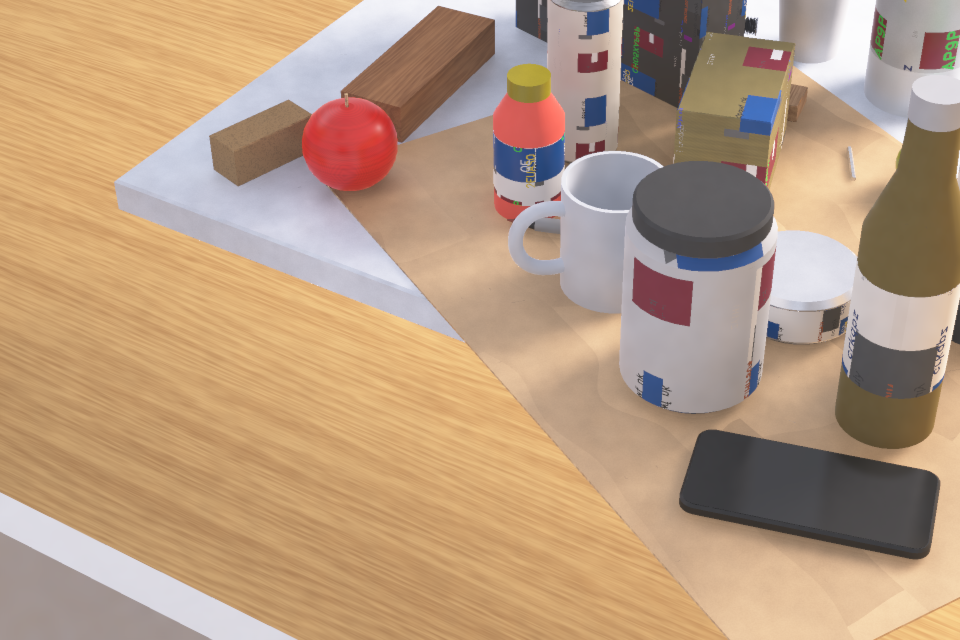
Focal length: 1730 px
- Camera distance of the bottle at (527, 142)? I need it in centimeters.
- roughly 118.0 cm
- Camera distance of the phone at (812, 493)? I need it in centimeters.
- roughly 99.6 cm
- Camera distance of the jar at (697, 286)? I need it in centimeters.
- roughly 99.4 cm
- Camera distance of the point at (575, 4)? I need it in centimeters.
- roughly 119.6 cm
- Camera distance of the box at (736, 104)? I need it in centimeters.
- roughly 119.4 cm
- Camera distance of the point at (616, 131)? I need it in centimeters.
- roughly 127.5 cm
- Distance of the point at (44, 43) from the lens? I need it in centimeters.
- roughly 266.4 cm
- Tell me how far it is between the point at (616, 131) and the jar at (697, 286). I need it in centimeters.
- roughly 30.6 cm
